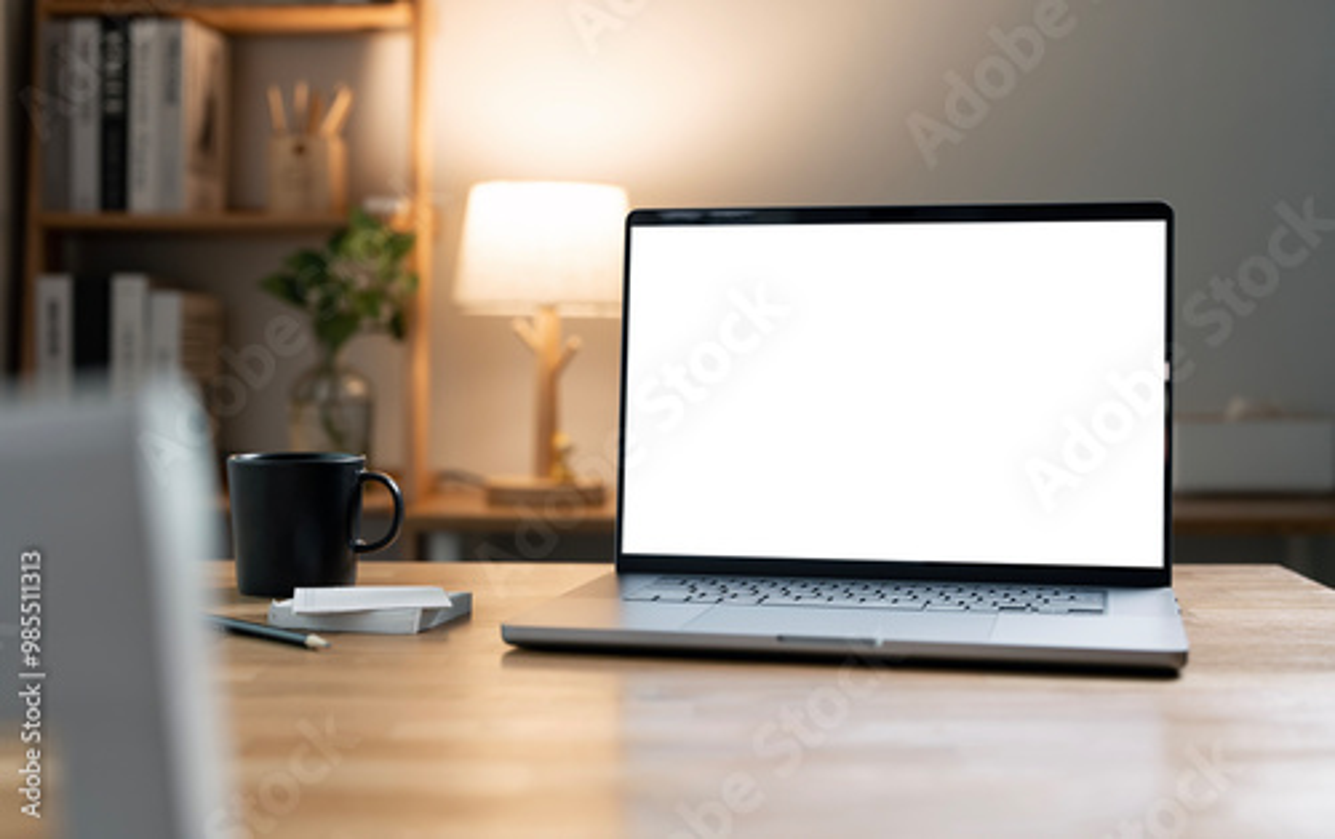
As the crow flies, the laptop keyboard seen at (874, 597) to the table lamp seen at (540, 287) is 1.29 m.
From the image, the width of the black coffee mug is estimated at 0.09 m.
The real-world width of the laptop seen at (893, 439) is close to 0.36 m.
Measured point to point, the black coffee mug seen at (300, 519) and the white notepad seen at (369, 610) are 0.12 m apart.
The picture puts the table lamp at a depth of 2.56 m.
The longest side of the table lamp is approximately 0.38 m.
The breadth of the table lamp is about 0.20 m.
